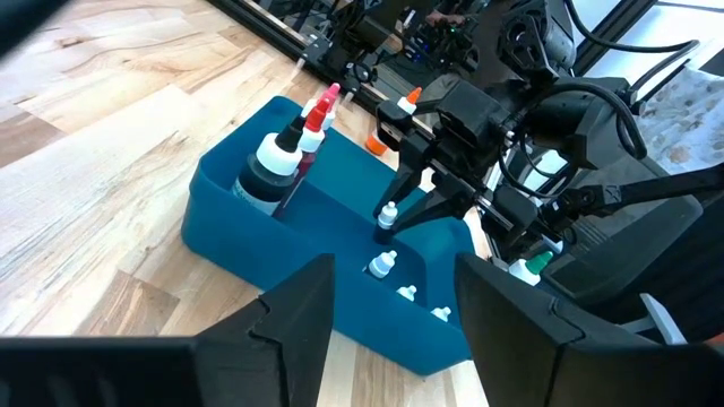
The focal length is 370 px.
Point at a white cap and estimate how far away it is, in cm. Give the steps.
Pixel: (279, 162)
Endpoints: (261, 144), (295, 167)
Size in the image = √((295 − 261)² + (167 − 144)²) = 41 px
True size ≈ 2.6 cm
Distance from the camera = focal length × true size / size in the image = 370 × 2.6 / 41 = 23.5 cm
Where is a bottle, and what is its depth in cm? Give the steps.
Pixel: (265, 181)
Endpoints: (257, 149), (294, 171)
Size in the image = √((294 − 257)² + (171 − 149)²) = 43 px
True size ≈ 2.7 cm
Distance from the camera = focal length × true size / size in the image = 370 × 2.7 / 43 = 23.2 cm
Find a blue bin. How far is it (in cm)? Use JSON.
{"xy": [260, 247], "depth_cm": 24.8}
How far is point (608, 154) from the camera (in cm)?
32.7
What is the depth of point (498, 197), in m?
0.327
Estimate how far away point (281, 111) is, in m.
0.374
